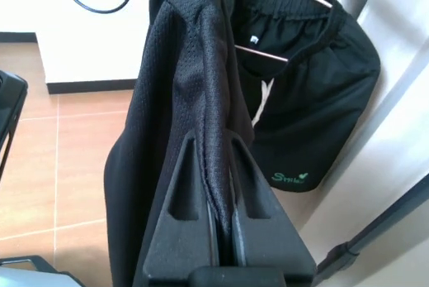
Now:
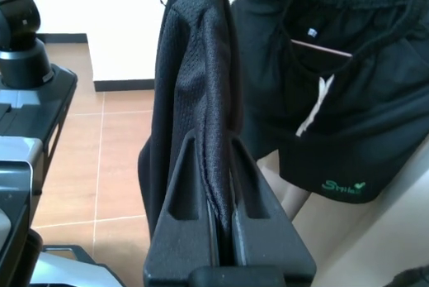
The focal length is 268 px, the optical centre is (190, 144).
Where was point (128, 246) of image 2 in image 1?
[91, 251]
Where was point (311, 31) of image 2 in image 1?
[253, 38]
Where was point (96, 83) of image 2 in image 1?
[49, 86]
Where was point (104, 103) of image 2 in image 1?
[59, 106]
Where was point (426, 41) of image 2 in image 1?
[346, 50]
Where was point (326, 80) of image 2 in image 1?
[267, 83]
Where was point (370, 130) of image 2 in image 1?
[307, 126]
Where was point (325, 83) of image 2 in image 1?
[267, 86]
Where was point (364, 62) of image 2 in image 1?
[298, 67]
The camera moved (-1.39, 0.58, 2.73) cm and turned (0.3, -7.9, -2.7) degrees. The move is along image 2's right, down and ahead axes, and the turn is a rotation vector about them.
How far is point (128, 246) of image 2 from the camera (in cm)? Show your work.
Match in image 1: (91, 251)
Lens distortion: small
With the camera's turn undone = (91, 251) rotated by (-0.3, 7.9, 2.7) degrees = (126, 244)
Parallax in x = 126 - 128 = -2 px, too small to triangulate
Depth ≈ 107.0 cm
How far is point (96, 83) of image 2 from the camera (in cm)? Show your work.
Match in image 1: (49, 86)
Lens distortion: small
With the camera's turn undone = (49, 86) rotated by (-0.3, 7.9, 2.7) degrees = (96, 85)
Parallax in y = 85 - 83 = 2 px, too small to triangulate
Depth ≈ 175.2 cm
